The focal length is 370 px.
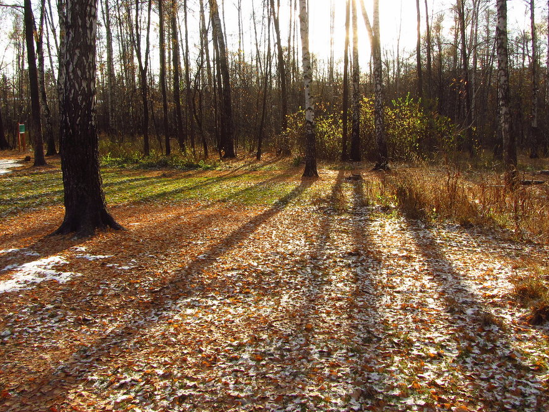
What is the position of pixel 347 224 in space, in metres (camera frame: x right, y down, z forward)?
(1.23, 0.30, 6.22)

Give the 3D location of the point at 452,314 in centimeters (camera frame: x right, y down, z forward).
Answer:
(156, 95, 325)

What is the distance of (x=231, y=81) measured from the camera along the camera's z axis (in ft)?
89.3

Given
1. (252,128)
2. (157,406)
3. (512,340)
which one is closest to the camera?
(157,406)

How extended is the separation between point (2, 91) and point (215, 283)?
132 ft

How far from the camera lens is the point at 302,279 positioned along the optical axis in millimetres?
4082

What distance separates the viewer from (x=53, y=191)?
8790 mm

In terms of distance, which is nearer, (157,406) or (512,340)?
(157,406)

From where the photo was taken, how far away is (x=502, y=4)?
31.8 feet

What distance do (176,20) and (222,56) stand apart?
3601mm

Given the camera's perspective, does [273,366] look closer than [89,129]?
Yes

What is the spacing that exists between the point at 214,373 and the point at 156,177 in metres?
10.1

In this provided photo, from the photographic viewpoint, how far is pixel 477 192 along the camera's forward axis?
7344 mm

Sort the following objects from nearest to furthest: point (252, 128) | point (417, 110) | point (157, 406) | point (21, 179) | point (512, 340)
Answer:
point (157, 406) < point (512, 340) < point (21, 179) < point (417, 110) < point (252, 128)

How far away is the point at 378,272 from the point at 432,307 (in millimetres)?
890

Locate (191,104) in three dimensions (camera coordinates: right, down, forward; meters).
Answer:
(-5.22, -6.36, 23.00)

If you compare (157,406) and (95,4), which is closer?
(157,406)

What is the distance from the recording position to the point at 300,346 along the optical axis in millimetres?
2852

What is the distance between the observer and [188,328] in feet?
10.2

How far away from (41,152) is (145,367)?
13949mm

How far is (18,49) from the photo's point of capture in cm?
3396

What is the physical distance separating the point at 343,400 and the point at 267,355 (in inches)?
26.1

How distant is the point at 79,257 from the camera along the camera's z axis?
14.7ft
